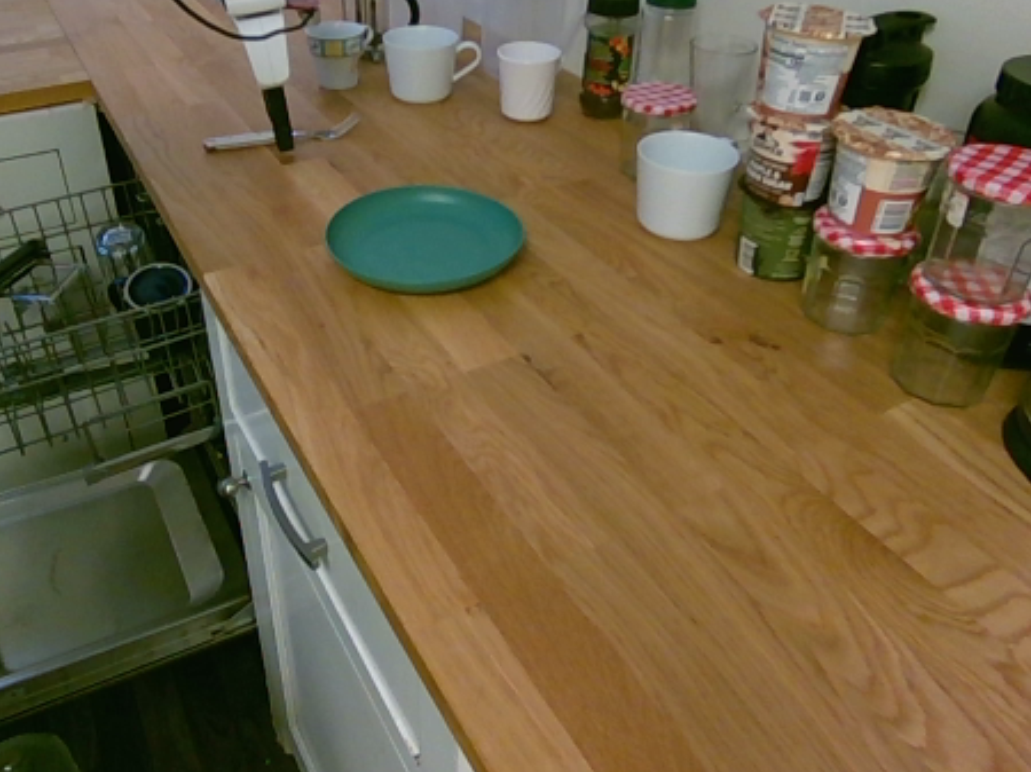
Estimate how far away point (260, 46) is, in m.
0.949
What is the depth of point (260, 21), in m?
0.944
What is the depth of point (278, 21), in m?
0.947
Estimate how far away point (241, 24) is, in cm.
94.2
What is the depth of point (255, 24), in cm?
94.3
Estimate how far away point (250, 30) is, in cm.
94.2
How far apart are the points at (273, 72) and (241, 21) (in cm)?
6.1
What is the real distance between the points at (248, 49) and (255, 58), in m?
0.012
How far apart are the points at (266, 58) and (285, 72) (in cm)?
2.4
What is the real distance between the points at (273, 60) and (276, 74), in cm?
1.5
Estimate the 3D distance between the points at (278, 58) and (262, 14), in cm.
4.8
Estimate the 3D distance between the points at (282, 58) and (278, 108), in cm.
8.4
